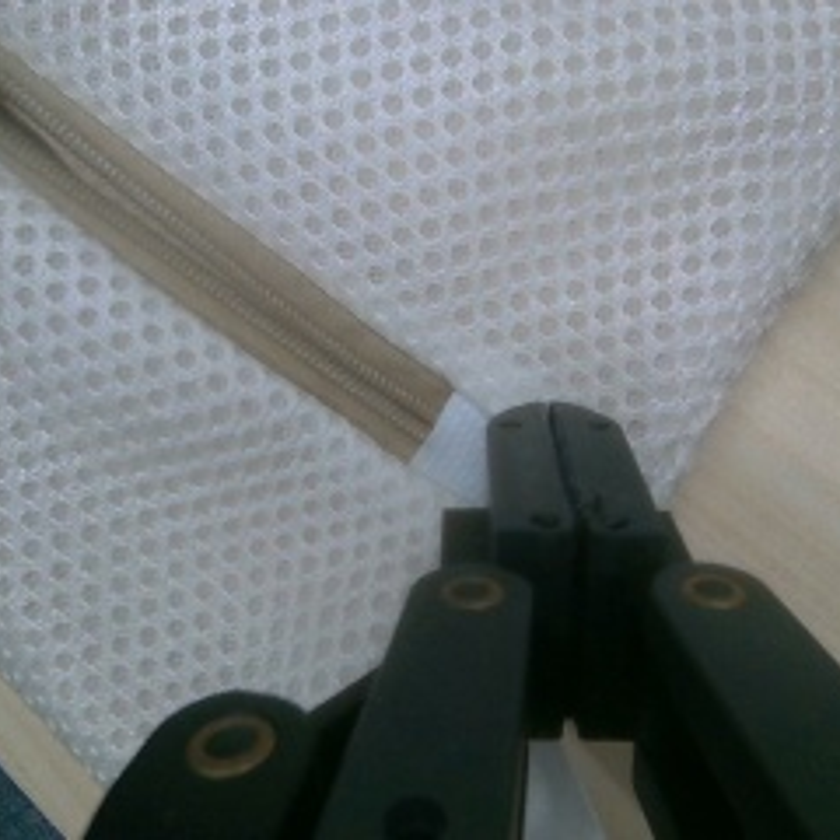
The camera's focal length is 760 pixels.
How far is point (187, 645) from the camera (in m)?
0.10
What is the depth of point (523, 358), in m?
0.11
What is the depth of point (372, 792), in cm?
4.7
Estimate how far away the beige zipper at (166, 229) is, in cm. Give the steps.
True size ≈ 1.5 cm
Opposite edges: (137, 268), (195, 193)
Size in pixels = √((195 - 137)² + (268 - 193)²) = 95 px
Distance from the camera = focal length · true size / size in pixels = 760 · 1.5 / 95 = 12.0 cm
